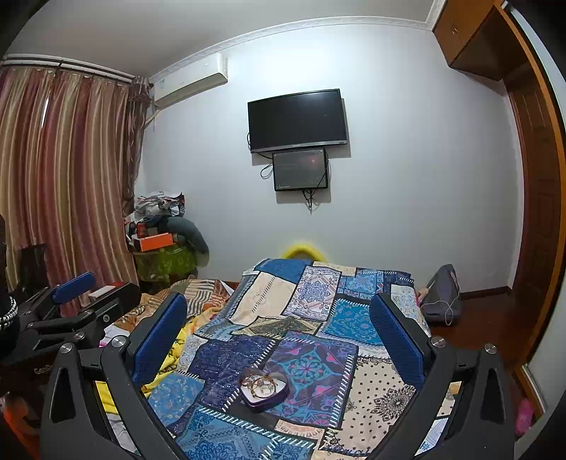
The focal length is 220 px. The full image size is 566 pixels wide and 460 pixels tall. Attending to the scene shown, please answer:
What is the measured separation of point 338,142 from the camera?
140.8 cm

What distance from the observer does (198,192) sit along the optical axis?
1909 mm

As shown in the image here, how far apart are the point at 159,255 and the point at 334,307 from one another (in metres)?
1.421

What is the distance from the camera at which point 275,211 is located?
173.0 cm

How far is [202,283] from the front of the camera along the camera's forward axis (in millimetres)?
1294

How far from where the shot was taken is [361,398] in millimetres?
328

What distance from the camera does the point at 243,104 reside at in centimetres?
162.5

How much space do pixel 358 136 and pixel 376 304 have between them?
1.603 m

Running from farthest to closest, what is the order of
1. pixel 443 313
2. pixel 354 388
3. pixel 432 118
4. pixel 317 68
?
1. pixel 317 68
2. pixel 432 118
3. pixel 443 313
4. pixel 354 388

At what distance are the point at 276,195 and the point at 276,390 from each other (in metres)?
1.484

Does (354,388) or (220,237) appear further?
(220,237)

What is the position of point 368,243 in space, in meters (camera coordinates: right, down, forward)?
(0.702, 0.068, 1.552)

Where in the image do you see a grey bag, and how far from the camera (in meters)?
(440, 294), 1.193 meters

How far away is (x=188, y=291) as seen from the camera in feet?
4.075

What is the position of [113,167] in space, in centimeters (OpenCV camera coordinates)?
(-158.6, -65.1, 162.3)

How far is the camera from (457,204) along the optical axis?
1252 millimetres

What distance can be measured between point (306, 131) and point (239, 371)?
1512 millimetres

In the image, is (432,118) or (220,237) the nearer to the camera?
(432,118)
